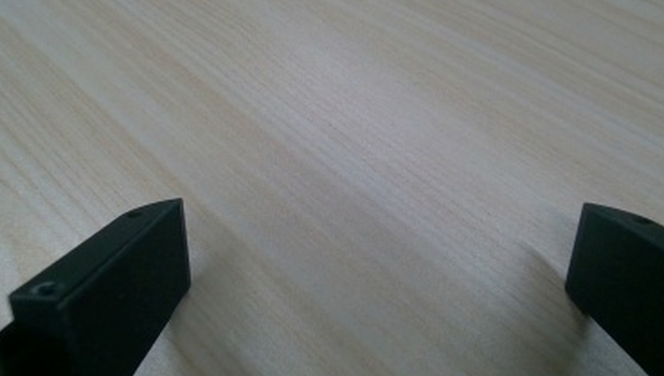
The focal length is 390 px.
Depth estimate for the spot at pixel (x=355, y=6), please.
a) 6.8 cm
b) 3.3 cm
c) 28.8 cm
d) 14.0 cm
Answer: d)
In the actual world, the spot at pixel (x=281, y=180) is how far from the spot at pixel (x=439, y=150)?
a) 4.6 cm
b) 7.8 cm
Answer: a)
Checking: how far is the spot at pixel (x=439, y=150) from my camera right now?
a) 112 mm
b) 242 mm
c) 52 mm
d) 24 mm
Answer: a)
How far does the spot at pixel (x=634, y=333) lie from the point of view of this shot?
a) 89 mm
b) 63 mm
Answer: b)
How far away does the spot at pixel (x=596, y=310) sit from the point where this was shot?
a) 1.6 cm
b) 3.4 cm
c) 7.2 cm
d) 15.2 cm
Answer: c)
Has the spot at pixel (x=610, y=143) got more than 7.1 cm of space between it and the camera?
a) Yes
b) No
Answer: a)
